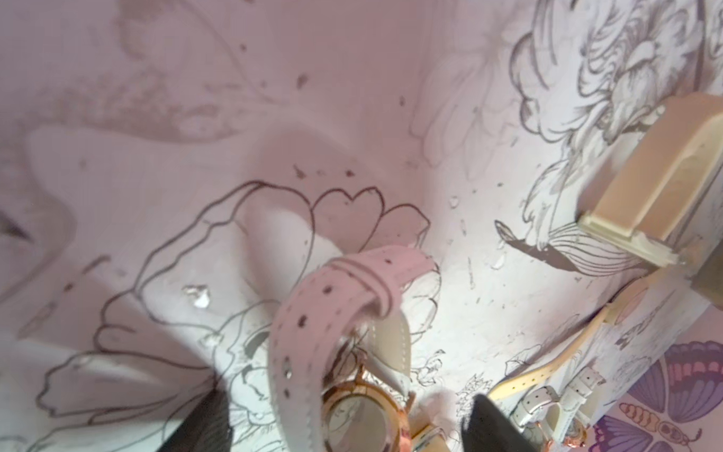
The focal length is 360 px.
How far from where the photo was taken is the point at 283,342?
0.065 metres

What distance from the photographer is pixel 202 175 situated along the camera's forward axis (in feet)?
0.203

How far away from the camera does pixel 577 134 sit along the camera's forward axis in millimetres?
121

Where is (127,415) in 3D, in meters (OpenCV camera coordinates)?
(-0.054, 0.041, 0.082)

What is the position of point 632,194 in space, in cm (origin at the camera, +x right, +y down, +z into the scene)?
(9.7, -1.1, 13.1)

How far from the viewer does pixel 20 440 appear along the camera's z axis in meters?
0.070

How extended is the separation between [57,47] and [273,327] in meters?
0.051

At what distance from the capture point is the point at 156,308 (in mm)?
71

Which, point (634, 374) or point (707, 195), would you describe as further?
point (634, 374)

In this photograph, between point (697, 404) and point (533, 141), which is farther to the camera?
point (697, 404)

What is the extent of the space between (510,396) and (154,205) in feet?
0.850

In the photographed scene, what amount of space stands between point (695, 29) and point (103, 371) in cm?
20.0

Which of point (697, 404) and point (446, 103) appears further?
point (697, 404)

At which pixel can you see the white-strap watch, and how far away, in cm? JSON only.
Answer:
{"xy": [364, 430], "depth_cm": 10.9}

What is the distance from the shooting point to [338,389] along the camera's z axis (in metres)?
0.113

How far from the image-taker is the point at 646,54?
11.8 centimetres

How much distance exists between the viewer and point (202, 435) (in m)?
0.078
